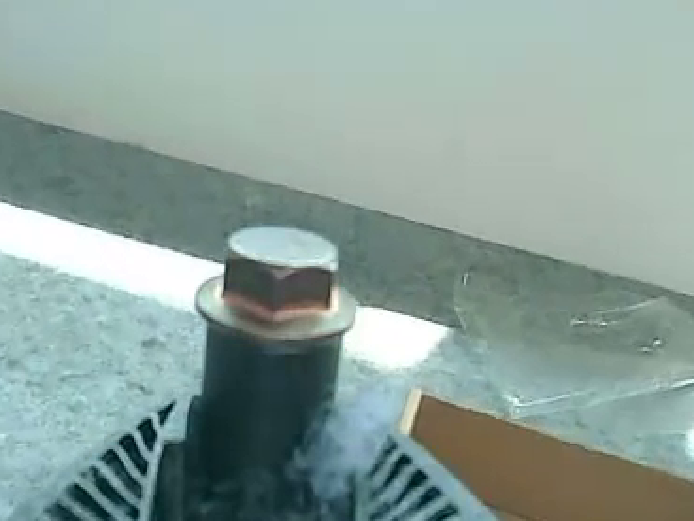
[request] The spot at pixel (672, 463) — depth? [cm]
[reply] 41.0
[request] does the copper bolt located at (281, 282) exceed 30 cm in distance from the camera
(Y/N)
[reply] N
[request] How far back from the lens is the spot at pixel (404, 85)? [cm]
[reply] 50.2
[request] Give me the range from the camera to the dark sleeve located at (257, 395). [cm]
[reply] 10.5
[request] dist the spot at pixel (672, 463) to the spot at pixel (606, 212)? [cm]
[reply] 16.7
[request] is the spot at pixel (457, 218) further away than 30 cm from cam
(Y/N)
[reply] Y
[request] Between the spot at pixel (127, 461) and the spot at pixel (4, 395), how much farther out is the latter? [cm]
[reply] 24.9
